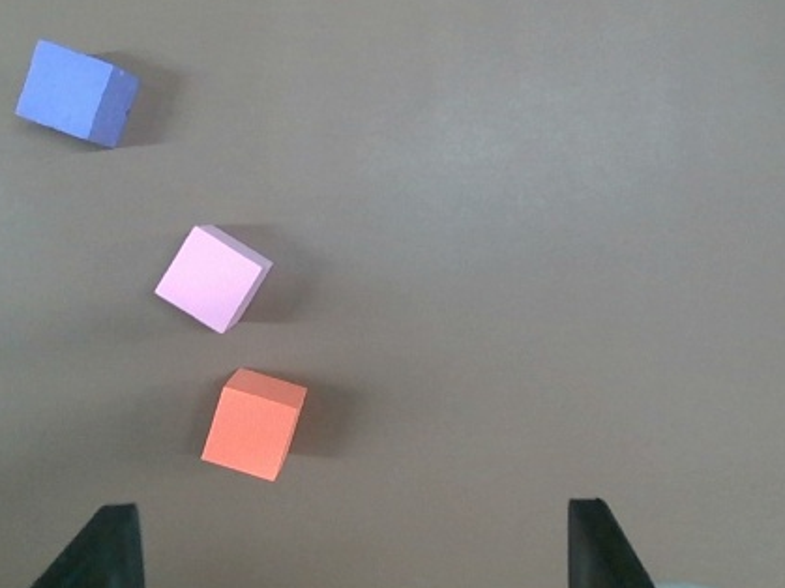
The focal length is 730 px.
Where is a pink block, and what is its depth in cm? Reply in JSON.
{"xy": [216, 272], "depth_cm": 54.1}
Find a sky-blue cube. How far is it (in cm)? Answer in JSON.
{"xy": [77, 94], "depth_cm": 53.6}
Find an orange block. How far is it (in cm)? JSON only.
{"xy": [257, 412], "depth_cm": 54.9}
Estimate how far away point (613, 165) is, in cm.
60.5
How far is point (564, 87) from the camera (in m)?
0.602
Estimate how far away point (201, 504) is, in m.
0.610
